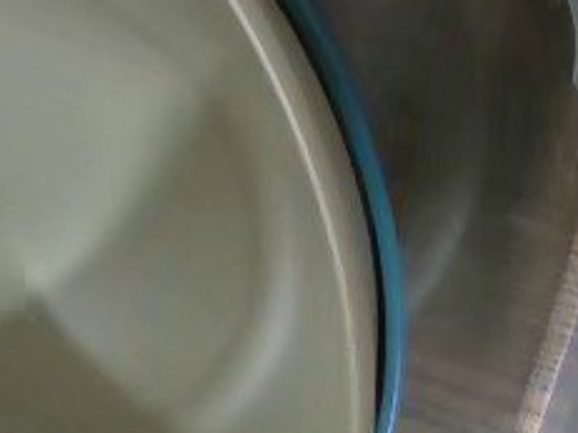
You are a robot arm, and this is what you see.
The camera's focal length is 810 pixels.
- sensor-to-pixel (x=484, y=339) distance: 7.0 inches.
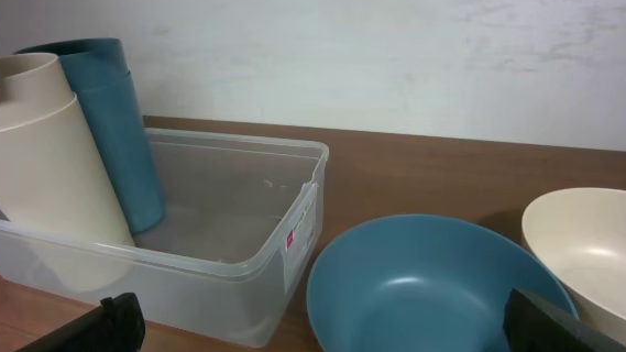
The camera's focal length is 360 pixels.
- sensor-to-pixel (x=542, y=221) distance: 13.1 inches.
